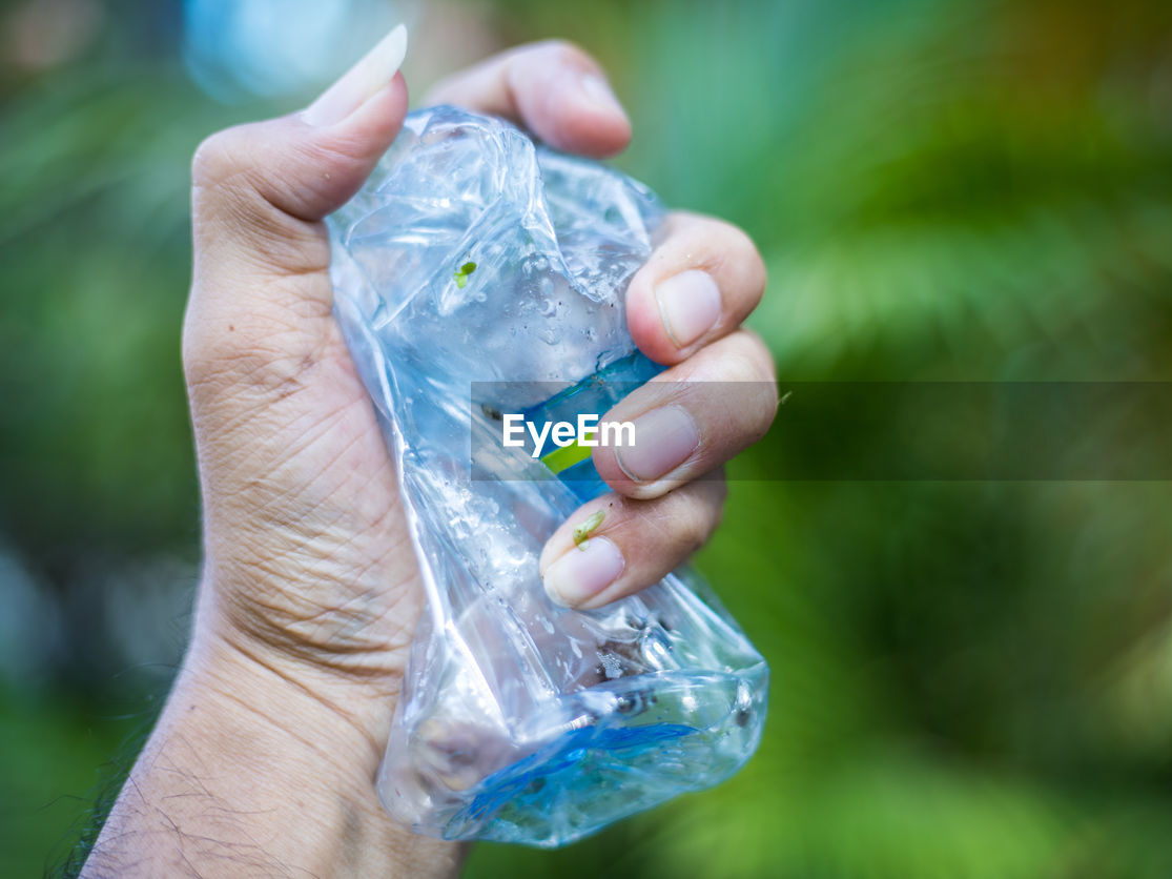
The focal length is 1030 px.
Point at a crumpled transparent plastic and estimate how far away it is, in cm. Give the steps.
Position in the image: (490, 625)
Opposite edges: (452, 107), (581, 835)
Apparent size = sqrt((581 - 452)^2 + (835 - 107)^2) = 739 px
True size: about 16.0 cm
Distance from the camera = focal length * true size / apparent size = 1030 * 16.0 / 739 = 22.3 cm
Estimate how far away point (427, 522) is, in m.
0.227
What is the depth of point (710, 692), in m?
0.212
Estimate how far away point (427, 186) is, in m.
0.235
